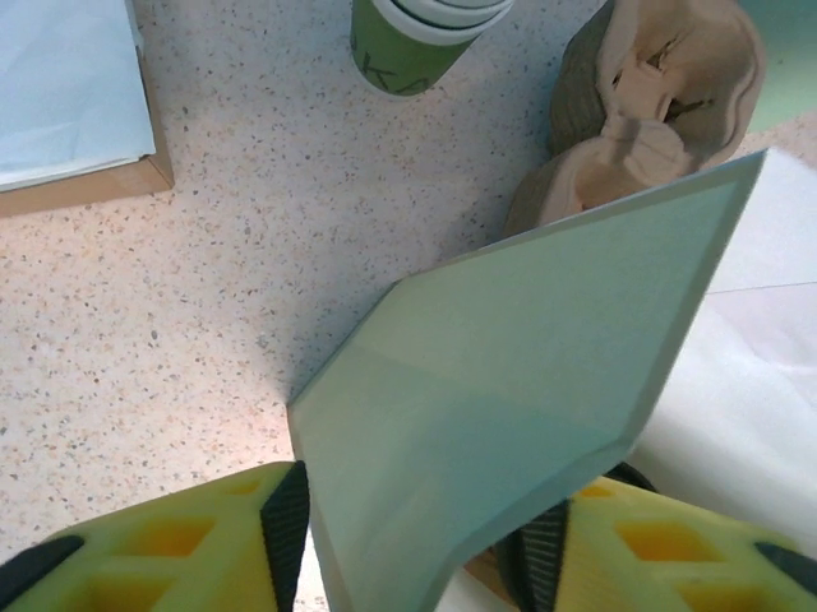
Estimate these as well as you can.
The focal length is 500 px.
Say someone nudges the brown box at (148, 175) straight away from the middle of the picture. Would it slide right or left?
Left
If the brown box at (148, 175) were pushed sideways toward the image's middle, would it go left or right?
Right
